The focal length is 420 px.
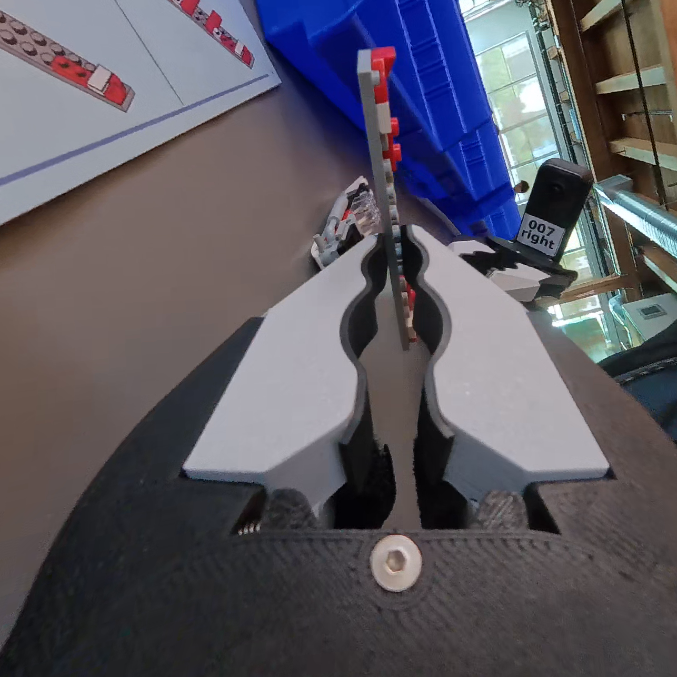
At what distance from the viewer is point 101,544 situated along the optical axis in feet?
0.21

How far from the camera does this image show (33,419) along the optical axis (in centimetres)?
9.5

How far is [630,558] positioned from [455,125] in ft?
1.24

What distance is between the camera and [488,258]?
1.044 ft

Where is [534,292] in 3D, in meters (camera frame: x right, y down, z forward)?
(0.139, -0.033, 0.279)

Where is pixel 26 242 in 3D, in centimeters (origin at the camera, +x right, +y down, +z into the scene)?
(-6.5, -2.2, 9.8)

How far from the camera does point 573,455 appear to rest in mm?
65

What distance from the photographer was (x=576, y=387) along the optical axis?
7.4cm

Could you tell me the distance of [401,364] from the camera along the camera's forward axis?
0.28 metres

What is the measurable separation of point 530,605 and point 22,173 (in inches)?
4.69

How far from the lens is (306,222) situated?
211mm

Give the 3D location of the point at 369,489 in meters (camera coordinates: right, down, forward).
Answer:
(0.017, 0.065, 0.202)

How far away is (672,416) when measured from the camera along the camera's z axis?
0.31 m

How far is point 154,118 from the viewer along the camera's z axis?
135 mm

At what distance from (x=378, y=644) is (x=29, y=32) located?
0.14m
